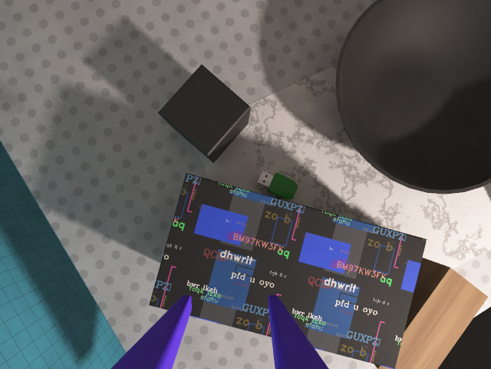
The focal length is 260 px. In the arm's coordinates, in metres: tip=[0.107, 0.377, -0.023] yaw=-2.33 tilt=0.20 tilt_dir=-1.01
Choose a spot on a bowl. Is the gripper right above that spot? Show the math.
Bowl: at (420, 92)
Spot straight below the gripper: (231, 274)
Offset right in the picture ≈ 0.179 m
Offset up in the picture ≈ 0.147 m
Picture right, in the arm's axes = (cos(yaw), sin(yaw)) = (cos(-2.33), sin(-2.33)) = (-0.688, -0.725)
Picture up, in the arm's axes = (-sin(yaw), cos(yaw)) = (0.725, -0.688)
Move = offset right × picture right + offset up × picture up = 0.179 × (-0.688, -0.725) + 0.147 × (0.725, -0.688) = (-0.017, -0.231) m
Goal = tip + move = (0.107, 0.377) + (-0.017, -0.231) = (0.090, 0.146) m
Length of the move = √((-0.017)² + (-0.231)²) = 0.232 m
Lined up (within 0.02 m)? 0.232 ≥ 0.02, so no
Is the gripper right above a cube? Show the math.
Cube: at (206, 113)
Spot straight below the gripper: (231, 274)
Offset right in the picture ≈ -0.020 m
Offset up in the picture ≈ 0.112 m
Picture right, in the arm's axes = (cos(yaw), sin(yaw)) = (cos(-2.33), sin(-2.33)) = (-0.688, -0.725)
Picture up, in the arm's axes = (-sin(yaw), cos(yaw)) = (0.725, -0.688)
Move = offset right × picture right + offset up × picture up = -0.020 × (-0.688, -0.725) + 0.112 × (0.725, -0.688) = (0.095, -0.063) m
Goal = tip + move = (0.107, 0.377) + (0.095, -0.063) = (0.202, 0.314) m
Length of the move = √(0.095² + (-0.063)²) = 0.114 m
Lined up (within 0.02 m)? 0.114 ≥ 0.02, so no
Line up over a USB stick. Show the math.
USB stick: at (278, 184)
Spot straight below the gripper: (231, 274)
Offset right in the picture ≈ 0.041 m
Offset up in the picture ≈ 0.060 m
Picture right, in the arm's axes = (cos(yaw), sin(yaw)) = (cos(-2.33), sin(-2.33)) = (-0.688, -0.725)
Picture up, in the arm's axes = (-sin(yaw), cos(yaw)) = (0.725, -0.688)
Move = offset right × picture right + offset up × picture up = 0.041 × (-0.688, -0.725) + 0.060 × (0.725, -0.688) = (0.015, -0.071) m
Goal = tip + move = (0.107, 0.377) + (0.015, -0.071) = (0.122, 0.306) m
Length of the move = √(0.015² + (-0.071)²) = 0.073 m
Lined up already (within 0.02 m)? 0.073 ≥ 0.02, so no
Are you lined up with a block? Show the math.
Block: at (436, 316)
Spot straight below the gripper: (231, 274)
Offset right in the picture ≈ 0.152 m
Offset up in the picture ≈ -0.040 m
Picture right, in the arm's axes = (cos(yaw), sin(yaw)) = (cos(-2.33), sin(-2.33)) = (-0.688, -0.725)
Picture up, in the arm's axes = (-sin(yaw), cos(yaw)) = (0.725, -0.688)
Move = offset right × picture right + offset up × picture up = 0.152 × (-0.688, -0.725) + (-0.040) × (0.725, -0.688) = (-0.134, -0.083) m
Goal = tip + move = (0.107, 0.377) + (-0.134, -0.083) = (-0.027, 0.294) m
Length of the move = √((-0.134)² + (-0.083)²) = 0.158 m
Lined up (within 0.02 m)? 0.158 ≥ 0.02, so no
